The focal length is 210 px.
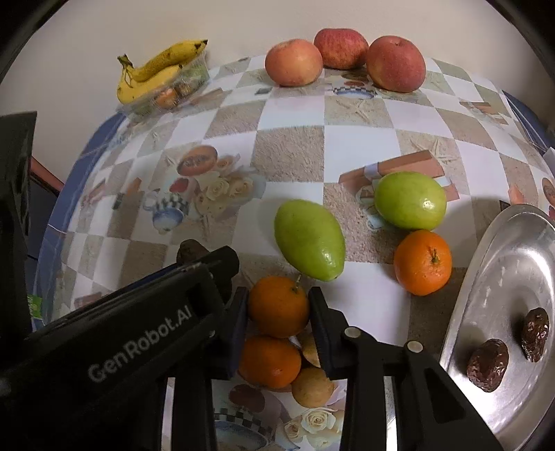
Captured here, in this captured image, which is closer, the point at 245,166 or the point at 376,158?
the point at 376,158

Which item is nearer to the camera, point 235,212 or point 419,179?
point 419,179

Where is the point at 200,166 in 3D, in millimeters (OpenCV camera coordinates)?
(-80, -76, 205)

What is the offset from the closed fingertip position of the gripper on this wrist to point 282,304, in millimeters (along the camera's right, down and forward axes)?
(2, -3, -24)

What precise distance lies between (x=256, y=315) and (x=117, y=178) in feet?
1.023

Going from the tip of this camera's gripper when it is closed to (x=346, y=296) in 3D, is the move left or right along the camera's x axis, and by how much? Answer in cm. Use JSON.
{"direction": "right", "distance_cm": 4.5}

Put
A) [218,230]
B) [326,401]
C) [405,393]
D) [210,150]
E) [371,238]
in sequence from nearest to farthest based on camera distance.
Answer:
[405,393] < [326,401] < [371,238] < [218,230] < [210,150]

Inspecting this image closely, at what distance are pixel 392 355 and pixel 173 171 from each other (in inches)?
9.98

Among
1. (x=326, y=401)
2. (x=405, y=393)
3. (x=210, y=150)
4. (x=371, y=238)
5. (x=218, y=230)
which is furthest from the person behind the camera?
(x=210, y=150)

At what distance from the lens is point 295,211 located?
0.122 meters

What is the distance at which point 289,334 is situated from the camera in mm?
105

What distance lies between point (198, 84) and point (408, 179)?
1.234ft

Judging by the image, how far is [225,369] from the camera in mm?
62

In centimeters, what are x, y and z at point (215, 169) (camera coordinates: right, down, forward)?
(-6.1, -6.9, 19.8)

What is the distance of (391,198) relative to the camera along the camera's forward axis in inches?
4.53

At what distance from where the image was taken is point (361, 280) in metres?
0.132

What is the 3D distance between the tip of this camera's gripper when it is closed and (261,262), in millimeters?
34

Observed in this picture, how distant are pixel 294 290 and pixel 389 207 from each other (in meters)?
0.077

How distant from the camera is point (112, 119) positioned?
1.381 feet

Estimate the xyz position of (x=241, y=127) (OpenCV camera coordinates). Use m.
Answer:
(-0.038, -0.122, 0.207)

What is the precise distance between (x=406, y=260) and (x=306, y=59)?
0.238 metres

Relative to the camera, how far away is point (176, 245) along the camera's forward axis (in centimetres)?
17.9

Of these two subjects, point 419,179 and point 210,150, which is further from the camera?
point 210,150

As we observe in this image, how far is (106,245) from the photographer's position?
21.1 centimetres

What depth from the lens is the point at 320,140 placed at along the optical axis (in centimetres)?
17.4

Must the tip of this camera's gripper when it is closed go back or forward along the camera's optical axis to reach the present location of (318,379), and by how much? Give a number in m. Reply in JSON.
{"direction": "back", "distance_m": 0.028}

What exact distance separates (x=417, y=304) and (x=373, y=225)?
2.58 inches
